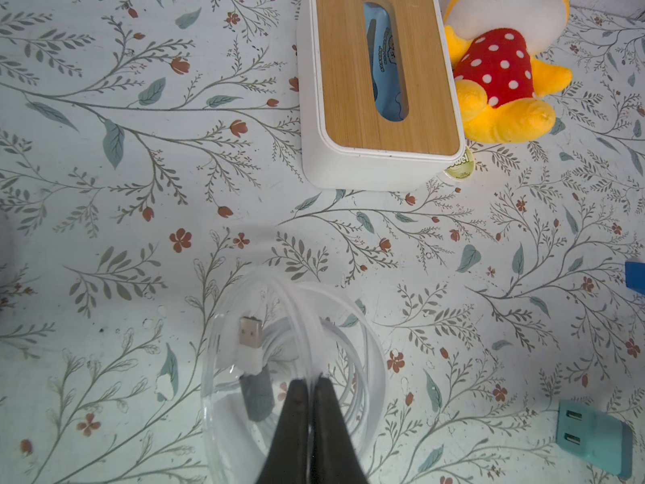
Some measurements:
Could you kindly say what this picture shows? The picture shows a gripper over a floral-patterned surface with a clear container of coiled cable, a tissue box, a plush toy and a small adapter.
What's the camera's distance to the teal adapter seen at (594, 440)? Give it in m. 0.232 m
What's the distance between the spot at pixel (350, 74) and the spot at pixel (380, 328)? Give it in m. 0.185 m
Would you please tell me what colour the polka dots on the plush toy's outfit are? The polka dots are white.
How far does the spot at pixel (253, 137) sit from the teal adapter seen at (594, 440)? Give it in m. 0.374 m
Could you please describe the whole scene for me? Several objects rest on a white surface printed with leafy branches and small reddish flowers. A tissue box with a wood-look lid and a yellow plush toy are near the top, and a teal adapter is at the lower right. Near the bottom, dark gripper fingers are in front of a clear round container holding a coiled white cable with a USB plug.
